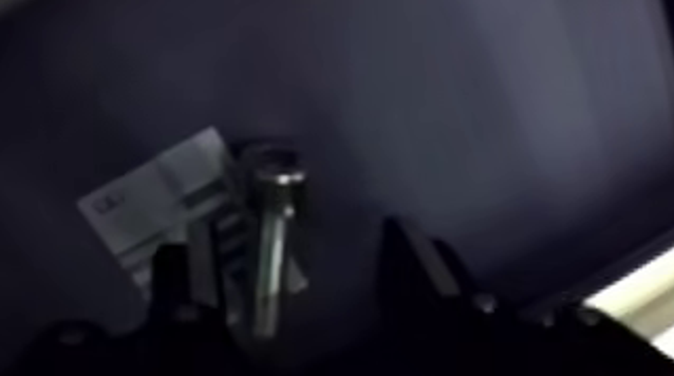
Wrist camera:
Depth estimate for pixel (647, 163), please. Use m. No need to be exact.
~0.21 meters
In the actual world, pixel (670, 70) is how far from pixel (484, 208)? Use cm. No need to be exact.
~6 centimeters
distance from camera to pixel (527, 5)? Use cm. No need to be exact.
~18 centimeters
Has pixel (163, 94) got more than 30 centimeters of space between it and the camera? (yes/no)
no
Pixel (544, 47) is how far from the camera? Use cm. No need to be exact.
~18 centimeters
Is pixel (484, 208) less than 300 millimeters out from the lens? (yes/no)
yes
